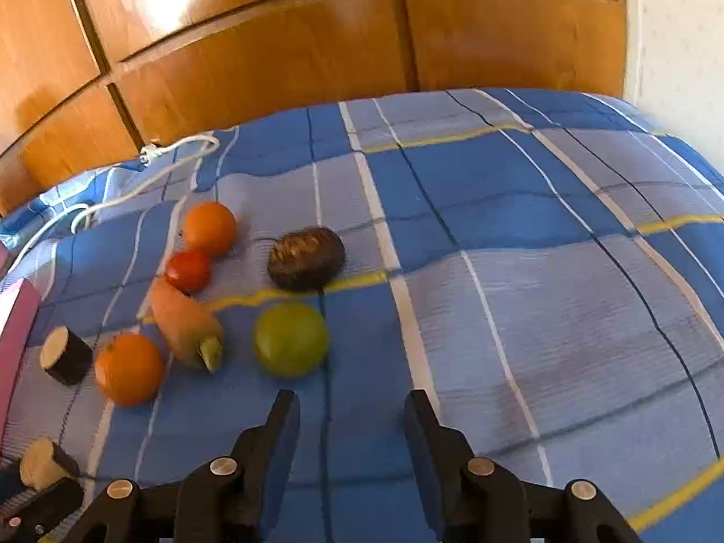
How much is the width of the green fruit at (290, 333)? 0.032 meters
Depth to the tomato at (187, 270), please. 0.206 meters
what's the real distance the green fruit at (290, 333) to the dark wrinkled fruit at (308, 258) 0.053 meters
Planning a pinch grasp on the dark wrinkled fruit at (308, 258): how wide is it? 0.043 meters
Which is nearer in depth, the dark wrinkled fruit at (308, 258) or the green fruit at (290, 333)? the green fruit
